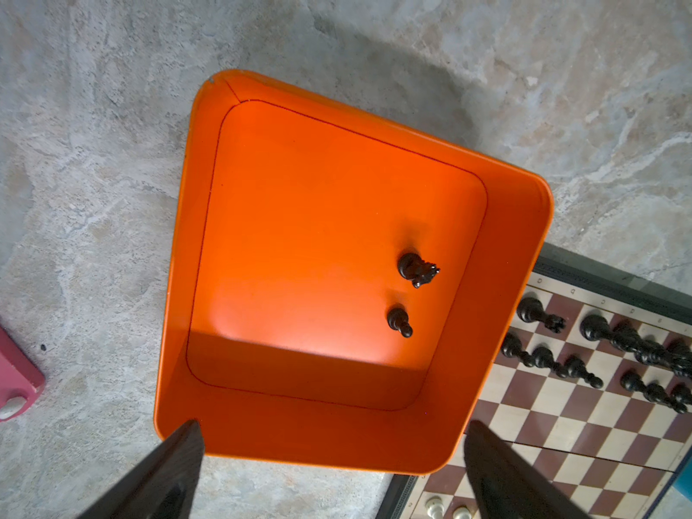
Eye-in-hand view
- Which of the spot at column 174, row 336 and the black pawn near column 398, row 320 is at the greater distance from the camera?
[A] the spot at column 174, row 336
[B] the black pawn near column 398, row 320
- B
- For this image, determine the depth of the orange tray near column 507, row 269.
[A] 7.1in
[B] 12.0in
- A
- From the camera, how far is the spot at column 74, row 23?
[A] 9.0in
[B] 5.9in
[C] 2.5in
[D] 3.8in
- B
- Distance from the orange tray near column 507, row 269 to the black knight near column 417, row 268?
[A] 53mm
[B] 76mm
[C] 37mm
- A
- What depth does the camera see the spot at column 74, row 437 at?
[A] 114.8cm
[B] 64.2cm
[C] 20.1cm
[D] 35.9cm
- C
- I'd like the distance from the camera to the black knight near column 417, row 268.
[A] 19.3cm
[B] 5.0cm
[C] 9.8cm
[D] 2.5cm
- A
